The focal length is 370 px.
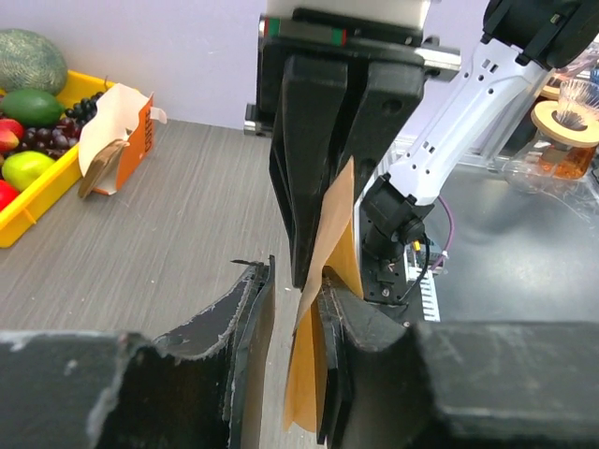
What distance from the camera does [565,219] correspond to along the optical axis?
0.70 m

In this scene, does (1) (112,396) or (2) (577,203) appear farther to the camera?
(2) (577,203)

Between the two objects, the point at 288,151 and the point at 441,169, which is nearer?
the point at 288,151

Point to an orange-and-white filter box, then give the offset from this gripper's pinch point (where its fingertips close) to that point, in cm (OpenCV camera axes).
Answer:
(117, 126), offset (-29.0, -17.8, 43.6)

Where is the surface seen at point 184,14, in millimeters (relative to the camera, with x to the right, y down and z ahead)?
(-200, -367, 630)

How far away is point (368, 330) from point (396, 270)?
51.3 cm

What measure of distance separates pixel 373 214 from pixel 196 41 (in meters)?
0.46

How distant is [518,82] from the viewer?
1.248ft

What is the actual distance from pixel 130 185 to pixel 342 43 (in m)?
0.59

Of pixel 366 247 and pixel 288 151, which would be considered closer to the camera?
pixel 288 151

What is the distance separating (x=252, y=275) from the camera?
12.2cm

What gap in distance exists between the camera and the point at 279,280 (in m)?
0.55

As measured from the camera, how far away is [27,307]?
1.569 ft

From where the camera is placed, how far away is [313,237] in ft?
0.60

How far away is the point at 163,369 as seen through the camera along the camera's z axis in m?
0.04

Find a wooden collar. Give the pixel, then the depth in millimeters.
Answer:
[566, 123], 637 millimeters

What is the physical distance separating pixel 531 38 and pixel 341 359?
42.3cm

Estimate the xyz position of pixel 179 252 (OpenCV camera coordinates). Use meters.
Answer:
(-0.185, 0.039, 0.559)

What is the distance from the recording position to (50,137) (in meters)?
0.61
